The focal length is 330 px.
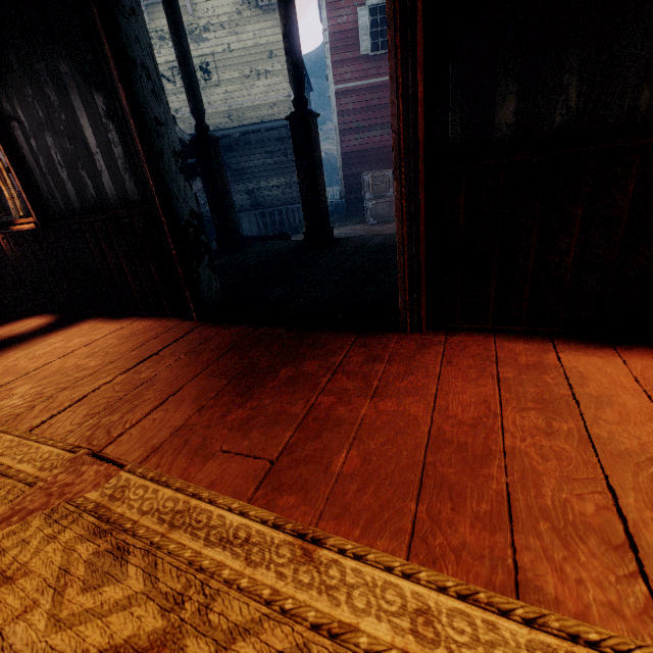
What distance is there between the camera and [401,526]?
0.87m

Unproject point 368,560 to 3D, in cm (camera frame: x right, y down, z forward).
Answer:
(10, 57, 79)

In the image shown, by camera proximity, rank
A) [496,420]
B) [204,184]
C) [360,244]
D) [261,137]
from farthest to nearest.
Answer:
[261,137], [204,184], [360,244], [496,420]

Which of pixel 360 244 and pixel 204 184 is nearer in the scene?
pixel 360 244

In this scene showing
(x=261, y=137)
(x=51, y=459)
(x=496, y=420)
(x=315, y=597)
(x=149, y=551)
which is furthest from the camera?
(x=261, y=137)

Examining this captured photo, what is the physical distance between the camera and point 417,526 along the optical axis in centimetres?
87

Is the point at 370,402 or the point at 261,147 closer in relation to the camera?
the point at 370,402

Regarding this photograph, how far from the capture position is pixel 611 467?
95cm

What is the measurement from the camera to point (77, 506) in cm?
105

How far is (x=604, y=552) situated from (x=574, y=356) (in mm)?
929

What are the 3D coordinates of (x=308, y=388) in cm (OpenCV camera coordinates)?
(-8, 29, 152)

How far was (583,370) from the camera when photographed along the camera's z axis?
4.47ft

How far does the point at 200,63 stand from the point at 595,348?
16.4m

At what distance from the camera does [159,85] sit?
2.10m

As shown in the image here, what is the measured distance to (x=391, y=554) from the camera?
32.1 inches

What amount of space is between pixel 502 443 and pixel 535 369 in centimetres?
50

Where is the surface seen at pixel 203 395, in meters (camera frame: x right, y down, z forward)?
(-0.59, 0.33, 1.58)

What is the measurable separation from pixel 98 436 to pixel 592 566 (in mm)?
1715

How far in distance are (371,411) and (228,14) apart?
16.4m

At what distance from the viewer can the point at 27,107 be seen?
236 centimetres

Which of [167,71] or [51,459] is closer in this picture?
[51,459]

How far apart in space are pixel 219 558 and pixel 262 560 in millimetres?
115

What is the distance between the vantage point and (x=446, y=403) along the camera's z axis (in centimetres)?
129
